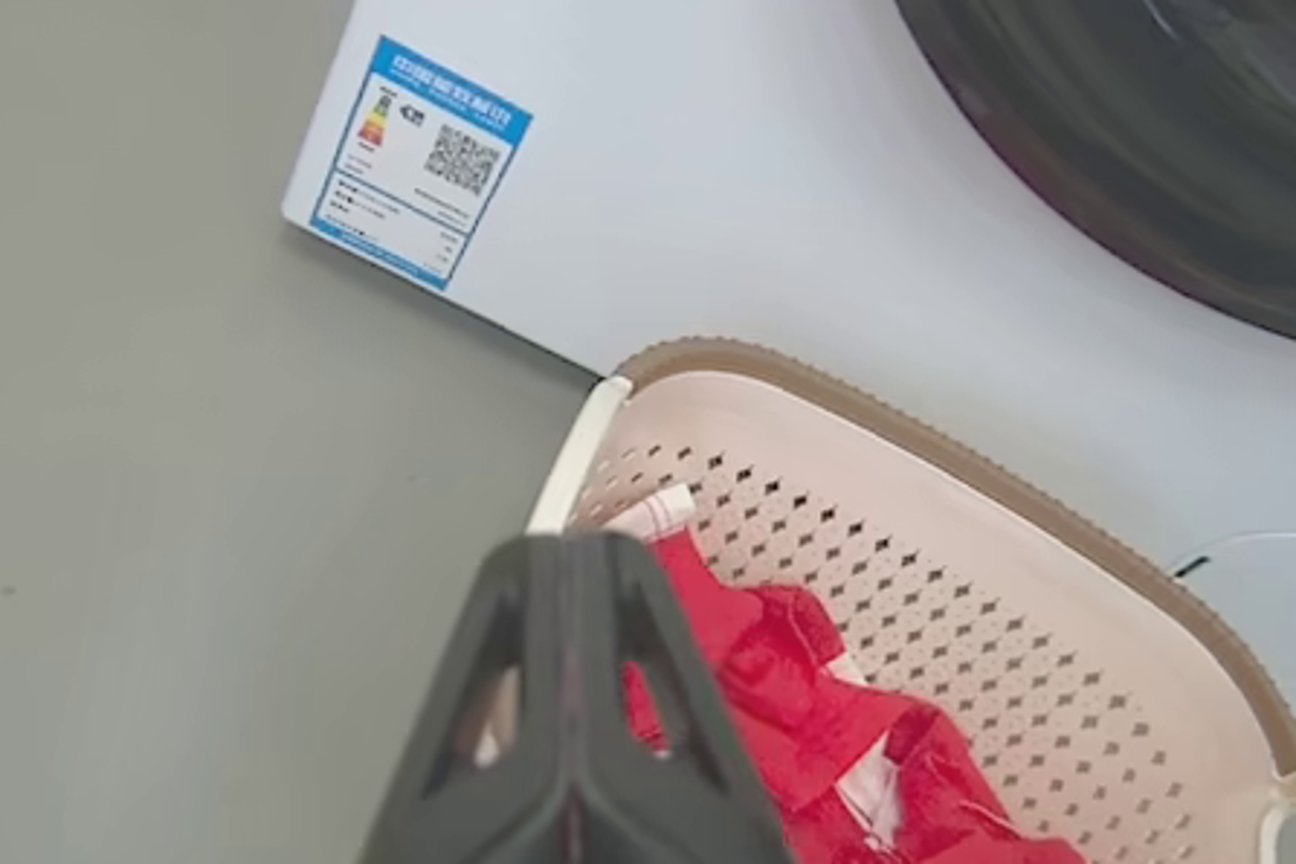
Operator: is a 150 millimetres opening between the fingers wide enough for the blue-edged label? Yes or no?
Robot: yes
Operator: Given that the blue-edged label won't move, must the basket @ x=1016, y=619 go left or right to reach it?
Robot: left
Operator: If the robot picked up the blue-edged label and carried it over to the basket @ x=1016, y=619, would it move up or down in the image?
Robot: down
